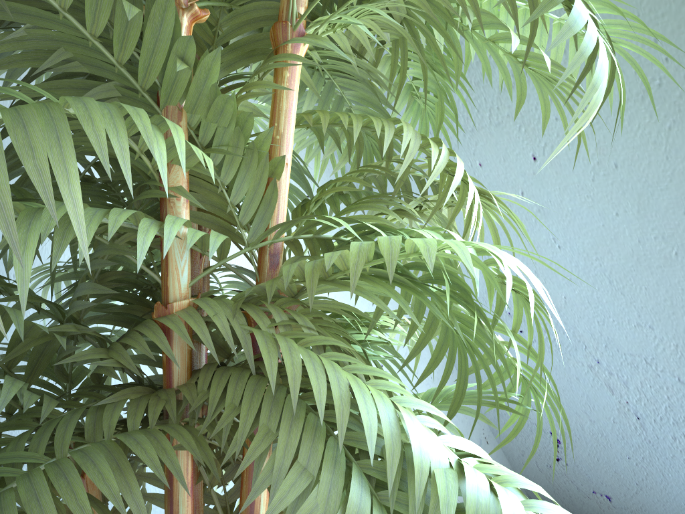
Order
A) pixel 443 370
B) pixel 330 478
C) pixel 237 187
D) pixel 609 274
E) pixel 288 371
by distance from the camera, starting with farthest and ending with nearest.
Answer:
pixel 443 370 → pixel 609 274 → pixel 237 187 → pixel 288 371 → pixel 330 478

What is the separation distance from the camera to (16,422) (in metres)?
0.46

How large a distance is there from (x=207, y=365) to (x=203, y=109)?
22cm

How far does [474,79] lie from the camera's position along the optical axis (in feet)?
4.53

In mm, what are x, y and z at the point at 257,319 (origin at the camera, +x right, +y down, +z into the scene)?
(-69, 50, 476)

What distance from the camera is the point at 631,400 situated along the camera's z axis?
167 centimetres

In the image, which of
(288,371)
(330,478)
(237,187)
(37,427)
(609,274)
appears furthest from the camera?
(609,274)

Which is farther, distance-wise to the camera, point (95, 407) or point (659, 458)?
point (659, 458)

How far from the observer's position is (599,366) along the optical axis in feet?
5.50

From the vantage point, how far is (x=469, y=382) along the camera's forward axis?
2.22 metres

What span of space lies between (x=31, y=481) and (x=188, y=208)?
234mm

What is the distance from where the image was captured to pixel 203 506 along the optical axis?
1.92ft

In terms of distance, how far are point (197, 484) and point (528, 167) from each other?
44.5 inches

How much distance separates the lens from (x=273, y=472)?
384 millimetres

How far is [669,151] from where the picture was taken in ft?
3.82

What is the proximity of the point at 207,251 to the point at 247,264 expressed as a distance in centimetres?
123

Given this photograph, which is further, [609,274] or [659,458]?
[659,458]

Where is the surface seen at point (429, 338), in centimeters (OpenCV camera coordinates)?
(9, 9, 63)

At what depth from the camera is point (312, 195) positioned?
2.66 feet

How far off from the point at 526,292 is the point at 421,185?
10.4 inches

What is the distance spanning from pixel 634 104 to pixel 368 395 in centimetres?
101

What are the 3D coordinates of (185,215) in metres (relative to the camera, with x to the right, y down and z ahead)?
(-0.13, -0.03, 0.50)
